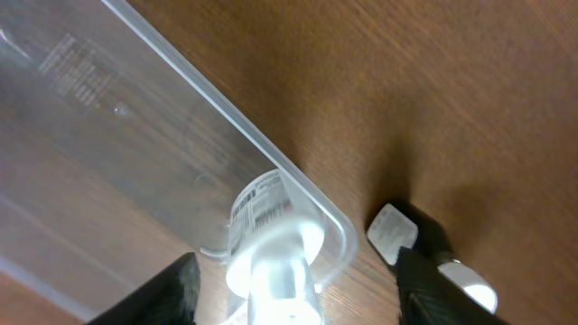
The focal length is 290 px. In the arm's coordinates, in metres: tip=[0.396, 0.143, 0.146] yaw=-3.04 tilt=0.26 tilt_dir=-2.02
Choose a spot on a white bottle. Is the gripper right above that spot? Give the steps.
White bottle: at (275, 233)
Where the gripper would land: (262, 165)
Offset right in the picture ≈ 0.001 m
Offset up in the picture ≈ -0.009 m
Picture right, in the arm's axes = (cos(yaw), sin(yaw)) = (cos(-3.04), sin(-3.04)) = (-0.995, -0.101)
Picture up, in the arm's axes = (-sin(yaw), cos(yaw)) = (0.101, -0.995)
Move = offset right · picture right + offset up · picture up = 0.001 · (-0.995, -0.101) + (-0.009) · (0.101, -0.995) = (-0.002, 0.009) m
Goal = tip + move = (0.396, 0.143) + (-0.002, 0.009) = (0.394, 0.152) m
Length of the move = √((-0.002)² + 0.009²) = 0.009 m
Lined up (within 0.02 m)? 0.009 < 0.02, so yes
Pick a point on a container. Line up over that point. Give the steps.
Container: at (133, 153)
Where the gripper would land: (262, 165)
Offset right in the picture ≈ -0.101 m
Offset up in the picture ≈ 0.013 m
Picture right, in the arm's axes = (cos(yaw), sin(yaw)) = (cos(-3.04), sin(-3.04)) = (-0.995, -0.101)
Picture up, in the arm's axes = (-sin(yaw), cos(yaw)) = (0.101, -0.995)
Move = offset right · picture right + offset up · picture up = -0.101 · (-0.995, -0.101) + 0.013 · (0.101, -0.995) = (0.102, -0.003) m
Goal = tip + move = (0.396, 0.143) + (0.102, -0.003) = (0.498, 0.140) m
Length of the move = √(0.102² + (-0.003)²) = 0.102 m
Lined up already (within 0.02 m)? 0.102 ≥ 0.02, so no
